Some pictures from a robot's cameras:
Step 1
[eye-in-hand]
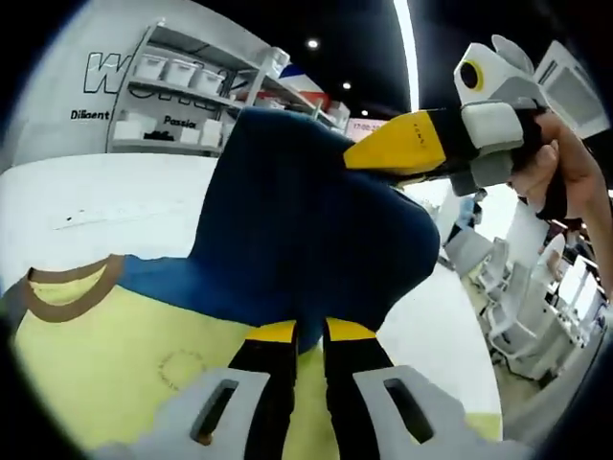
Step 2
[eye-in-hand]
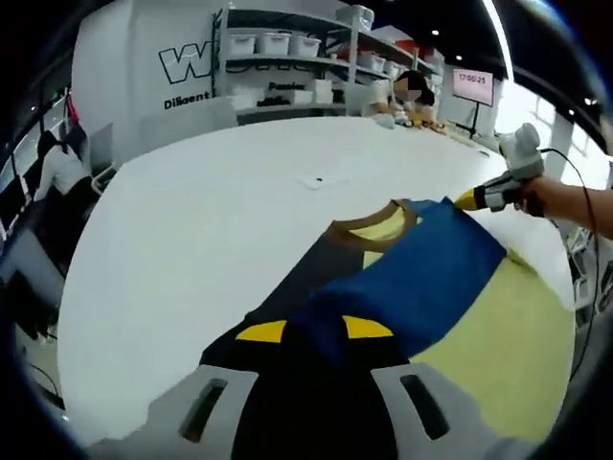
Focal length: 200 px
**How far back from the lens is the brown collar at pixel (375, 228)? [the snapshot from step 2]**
Around 241 mm.

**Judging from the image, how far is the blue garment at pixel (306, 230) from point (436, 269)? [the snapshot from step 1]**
Around 523 mm.

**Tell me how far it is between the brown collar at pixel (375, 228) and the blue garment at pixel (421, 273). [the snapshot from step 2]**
Around 82 mm.

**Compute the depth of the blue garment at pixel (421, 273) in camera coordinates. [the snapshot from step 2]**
Around 184 mm.

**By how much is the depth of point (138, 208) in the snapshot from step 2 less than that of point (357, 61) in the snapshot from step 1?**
2429 mm.

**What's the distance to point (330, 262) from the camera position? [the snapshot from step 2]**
Around 198 mm.

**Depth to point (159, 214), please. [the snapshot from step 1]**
Around 254 mm.

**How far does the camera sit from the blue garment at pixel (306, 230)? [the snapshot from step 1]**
Around 113 mm.

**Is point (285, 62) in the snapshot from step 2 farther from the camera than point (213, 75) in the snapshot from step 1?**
Yep.

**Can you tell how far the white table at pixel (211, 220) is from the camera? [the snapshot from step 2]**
Around 246 mm.

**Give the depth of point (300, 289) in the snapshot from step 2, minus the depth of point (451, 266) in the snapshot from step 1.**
-361 mm.

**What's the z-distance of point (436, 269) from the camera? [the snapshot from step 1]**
Around 483 mm.

